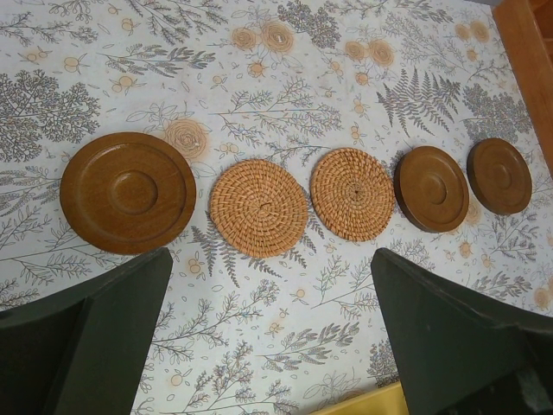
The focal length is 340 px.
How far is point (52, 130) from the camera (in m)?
0.286
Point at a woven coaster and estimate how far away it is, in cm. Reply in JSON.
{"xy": [257, 203], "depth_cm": 33.2}
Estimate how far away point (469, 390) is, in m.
0.076
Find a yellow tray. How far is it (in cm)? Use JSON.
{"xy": [386, 401], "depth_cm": 33.7}
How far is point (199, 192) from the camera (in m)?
0.320
